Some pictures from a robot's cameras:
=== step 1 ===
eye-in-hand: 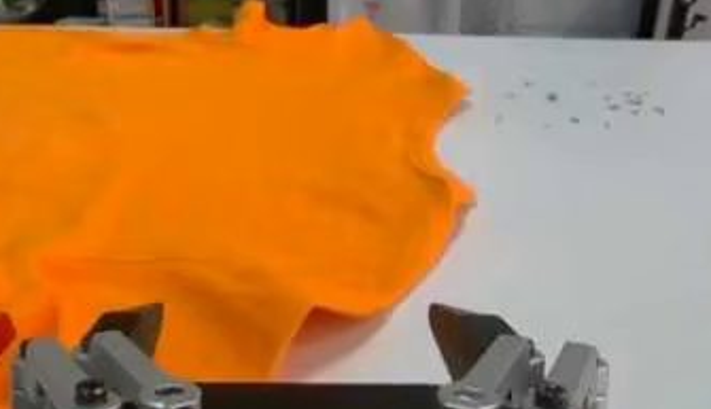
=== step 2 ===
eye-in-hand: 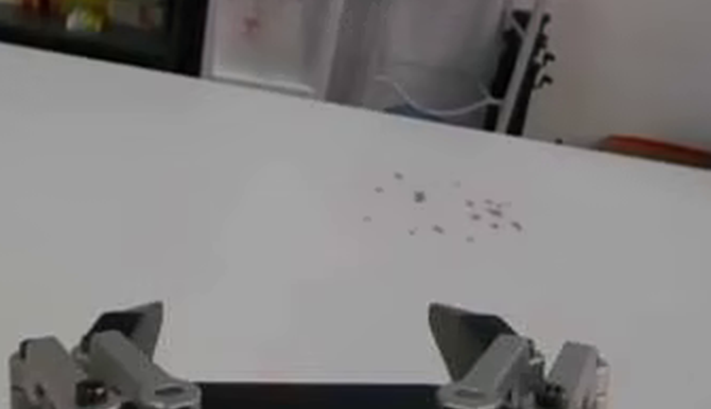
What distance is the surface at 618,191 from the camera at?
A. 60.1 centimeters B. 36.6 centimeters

A. 60.1 centimeters

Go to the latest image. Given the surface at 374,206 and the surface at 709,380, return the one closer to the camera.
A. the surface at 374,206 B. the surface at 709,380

B. the surface at 709,380

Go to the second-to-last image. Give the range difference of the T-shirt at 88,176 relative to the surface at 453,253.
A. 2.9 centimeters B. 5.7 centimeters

B. 5.7 centimeters

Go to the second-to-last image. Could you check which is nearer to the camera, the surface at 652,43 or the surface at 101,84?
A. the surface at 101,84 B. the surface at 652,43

A. the surface at 101,84

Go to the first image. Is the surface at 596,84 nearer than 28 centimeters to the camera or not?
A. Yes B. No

B. No

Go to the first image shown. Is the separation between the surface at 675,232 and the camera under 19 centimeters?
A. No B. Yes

A. No

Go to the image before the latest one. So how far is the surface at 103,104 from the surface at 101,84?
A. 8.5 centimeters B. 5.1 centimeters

B. 5.1 centimeters

